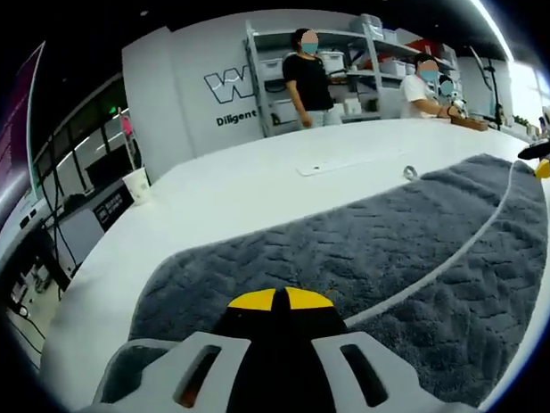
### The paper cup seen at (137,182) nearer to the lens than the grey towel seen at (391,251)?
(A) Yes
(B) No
(B)

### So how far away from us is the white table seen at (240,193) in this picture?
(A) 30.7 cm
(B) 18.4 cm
(A)

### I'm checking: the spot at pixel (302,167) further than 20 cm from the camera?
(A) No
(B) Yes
(B)

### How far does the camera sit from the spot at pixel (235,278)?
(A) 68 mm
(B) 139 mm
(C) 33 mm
(B)

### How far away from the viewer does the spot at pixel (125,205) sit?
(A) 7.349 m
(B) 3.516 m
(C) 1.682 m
(C)

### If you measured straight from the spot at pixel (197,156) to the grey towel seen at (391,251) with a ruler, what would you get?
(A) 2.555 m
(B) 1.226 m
(A)

